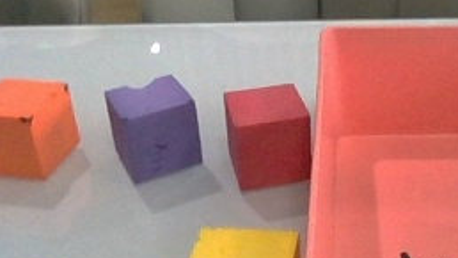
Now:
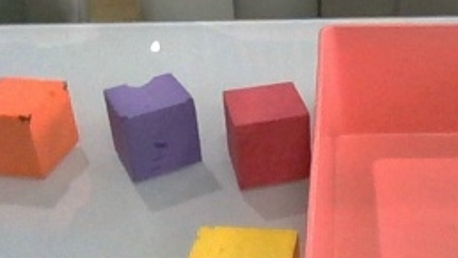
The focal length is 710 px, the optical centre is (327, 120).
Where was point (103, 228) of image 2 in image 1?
[104, 229]
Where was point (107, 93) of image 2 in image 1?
[108, 95]
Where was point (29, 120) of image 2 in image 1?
[30, 121]
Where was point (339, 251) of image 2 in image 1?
[340, 253]
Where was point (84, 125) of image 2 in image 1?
[85, 126]
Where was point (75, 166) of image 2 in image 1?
[76, 167]
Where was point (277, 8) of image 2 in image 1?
[278, 9]
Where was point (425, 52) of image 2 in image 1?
[425, 54]
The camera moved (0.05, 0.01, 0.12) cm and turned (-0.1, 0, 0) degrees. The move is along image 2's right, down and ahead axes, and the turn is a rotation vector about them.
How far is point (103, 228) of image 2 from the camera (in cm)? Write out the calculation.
In image 1: (104, 229)
Lens distortion: small
Corrected for the turn = (104, 229) rotated by (0.1, 0, 0) degrees = (104, 228)
Shift in x = 104 - 103 = 1 px, too small to triangulate
Estimated depth ≈ 53.2 cm
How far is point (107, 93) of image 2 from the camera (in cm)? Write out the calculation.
In image 1: (108, 95)
Lens distortion: small
Corrected for the turn = (108, 95) rotated by (0.1, 0, 0) degrees = (108, 94)
Shift in x = 108 - 107 = 1 px, too small to triangulate
Estimated depth ≈ 58.5 cm
